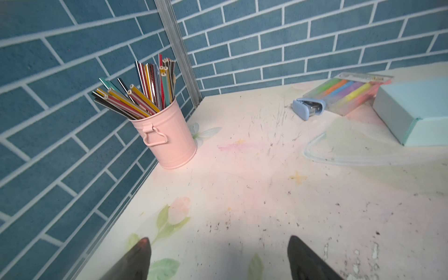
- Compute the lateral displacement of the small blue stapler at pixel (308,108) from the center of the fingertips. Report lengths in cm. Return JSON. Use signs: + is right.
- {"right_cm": 18.8}
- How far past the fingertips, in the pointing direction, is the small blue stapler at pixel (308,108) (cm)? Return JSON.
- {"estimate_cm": 26.0}
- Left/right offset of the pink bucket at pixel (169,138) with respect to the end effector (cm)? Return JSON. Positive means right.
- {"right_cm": -8.8}
